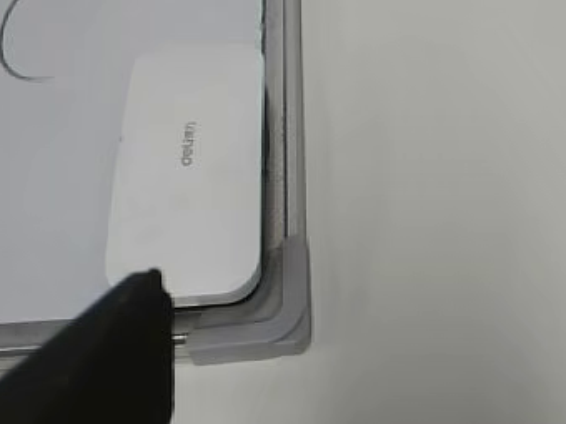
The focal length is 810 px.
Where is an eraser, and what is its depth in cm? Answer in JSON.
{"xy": [188, 172], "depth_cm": 33.6}
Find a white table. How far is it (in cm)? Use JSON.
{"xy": [521, 82], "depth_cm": 41.1}
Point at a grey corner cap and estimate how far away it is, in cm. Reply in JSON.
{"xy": [272, 308], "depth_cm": 32.9}
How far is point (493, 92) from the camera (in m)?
0.408
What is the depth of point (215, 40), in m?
0.419
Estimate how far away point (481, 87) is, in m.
0.410
